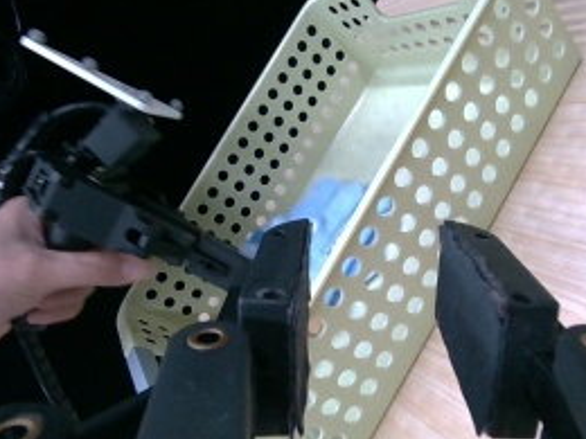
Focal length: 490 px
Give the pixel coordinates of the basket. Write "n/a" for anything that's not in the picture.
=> (436, 97)
